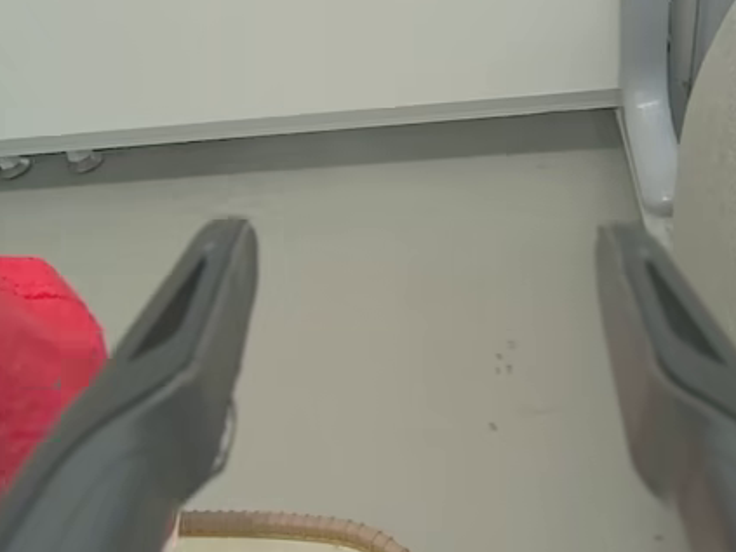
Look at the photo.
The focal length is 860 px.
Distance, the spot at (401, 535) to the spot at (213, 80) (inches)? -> 17.6 in
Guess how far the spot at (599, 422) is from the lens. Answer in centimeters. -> 61.4 cm
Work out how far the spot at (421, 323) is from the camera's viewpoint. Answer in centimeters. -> 70.5 cm
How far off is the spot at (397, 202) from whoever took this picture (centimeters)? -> 81.7 cm
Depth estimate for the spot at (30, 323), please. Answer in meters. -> 0.250 m
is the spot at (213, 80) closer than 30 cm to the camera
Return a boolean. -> false
